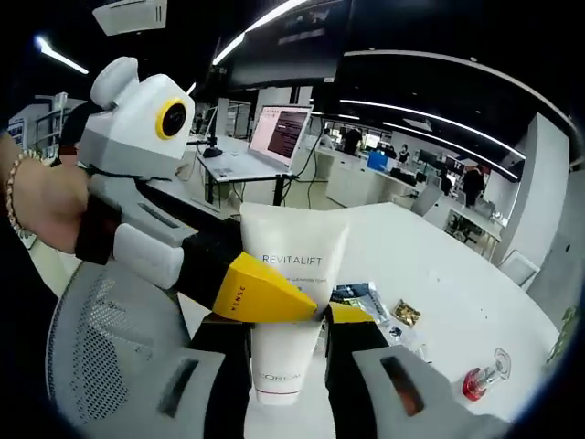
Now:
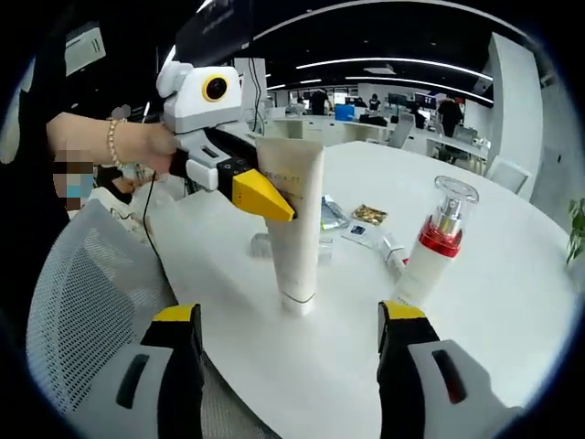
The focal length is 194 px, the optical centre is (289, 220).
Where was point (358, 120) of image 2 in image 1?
[389, 173]
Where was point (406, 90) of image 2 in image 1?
[437, 148]
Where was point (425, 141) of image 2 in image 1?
[448, 210]
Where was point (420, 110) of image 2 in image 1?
[447, 174]
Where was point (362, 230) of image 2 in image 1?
[399, 332]
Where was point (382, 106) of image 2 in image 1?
[410, 159]
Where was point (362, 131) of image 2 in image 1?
[389, 183]
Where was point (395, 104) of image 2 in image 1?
[423, 161]
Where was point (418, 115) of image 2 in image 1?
[445, 179]
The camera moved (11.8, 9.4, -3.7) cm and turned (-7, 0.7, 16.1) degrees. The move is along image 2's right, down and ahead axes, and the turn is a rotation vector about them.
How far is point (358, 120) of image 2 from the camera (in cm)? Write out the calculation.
Same point in image 1: (389, 173)
Lens distortion: too large to triangulate
Estimated depth ≈ 248.1 cm
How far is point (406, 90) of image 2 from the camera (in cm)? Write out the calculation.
Same point in image 1: (437, 148)
Lens distortion: too large to triangulate
Estimated depth ≈ 408.5 cm
